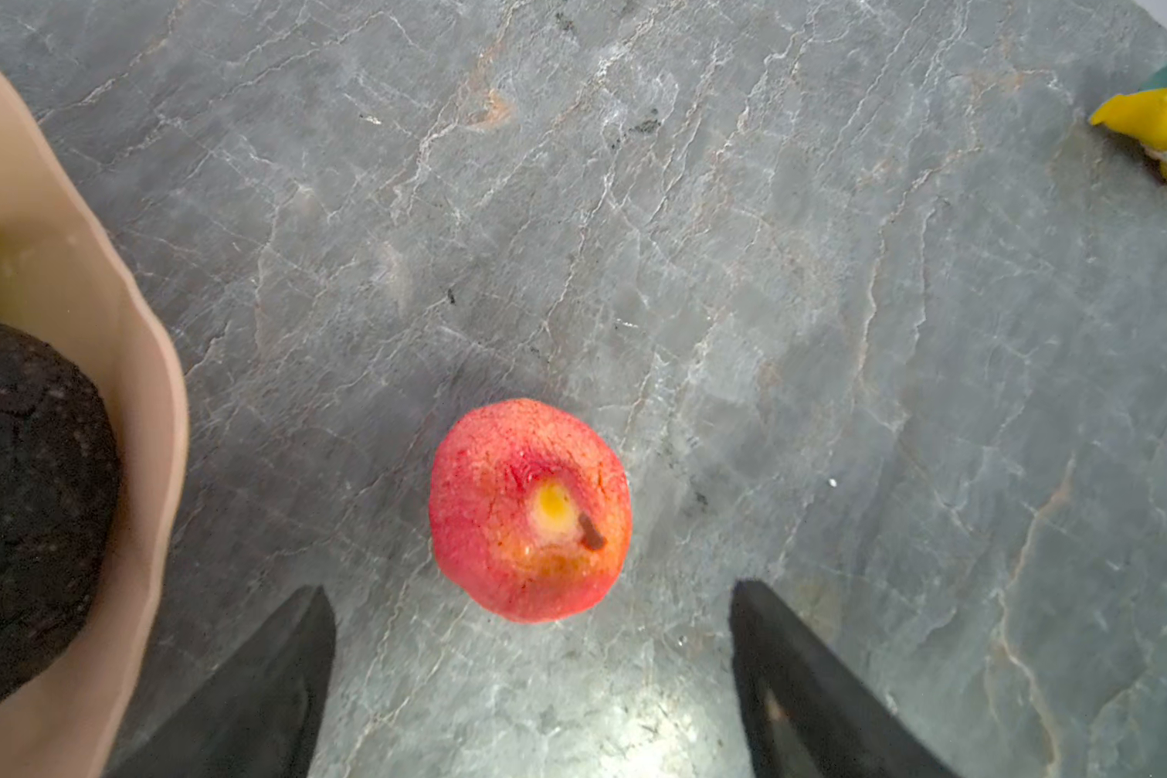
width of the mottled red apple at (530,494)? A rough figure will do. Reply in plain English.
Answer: About 2 in.
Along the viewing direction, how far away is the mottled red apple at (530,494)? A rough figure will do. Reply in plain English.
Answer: The depth is 5 in.
